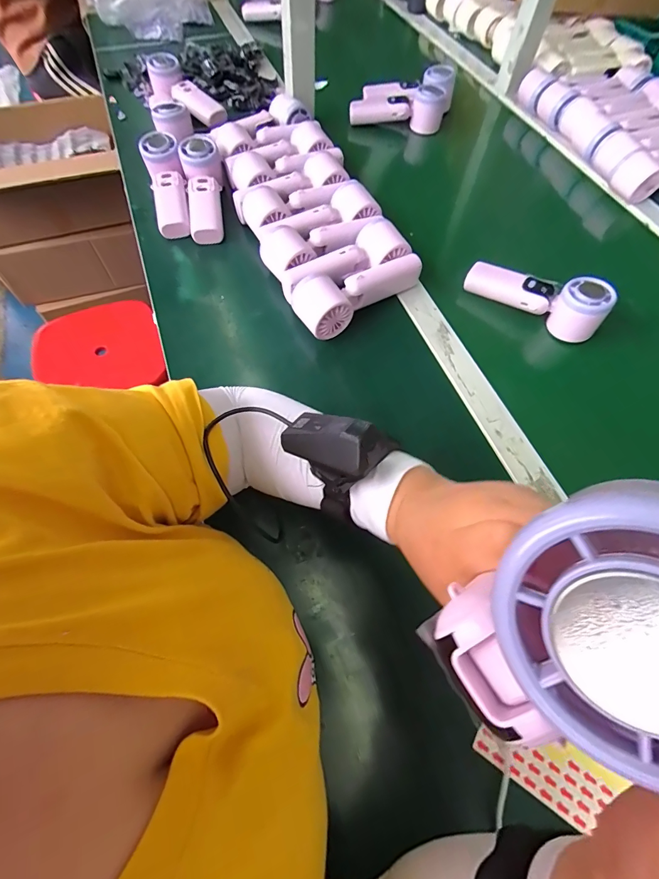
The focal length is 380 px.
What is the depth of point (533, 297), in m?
0.449
